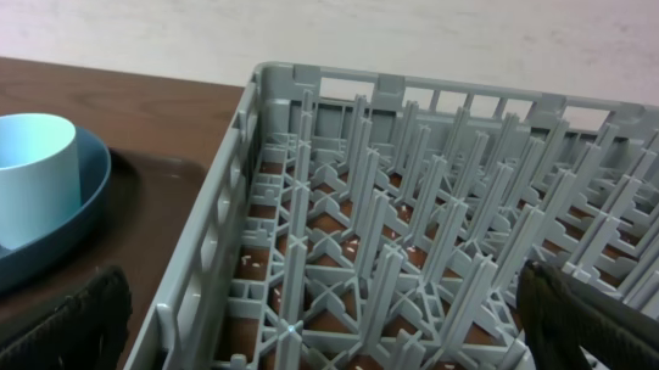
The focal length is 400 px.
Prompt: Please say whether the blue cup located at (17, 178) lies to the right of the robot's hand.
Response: No

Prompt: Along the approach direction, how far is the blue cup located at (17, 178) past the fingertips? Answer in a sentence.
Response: Measured along the approach axis, the fingertips are short of the blue cup located at (17, 178) by 14.3 cm.

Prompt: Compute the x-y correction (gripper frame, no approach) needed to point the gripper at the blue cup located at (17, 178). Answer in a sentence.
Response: The sideways and vertical offset from the gripper's axis to the blue cup located at (17, 178) is 18.7 cm to the left and 4.6 cm down.

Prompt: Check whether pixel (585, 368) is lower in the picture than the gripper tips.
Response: Yes.

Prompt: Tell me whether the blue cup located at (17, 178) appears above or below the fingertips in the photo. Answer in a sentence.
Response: In the photo, the blue cup located at (17, 178) is above the fingertips.

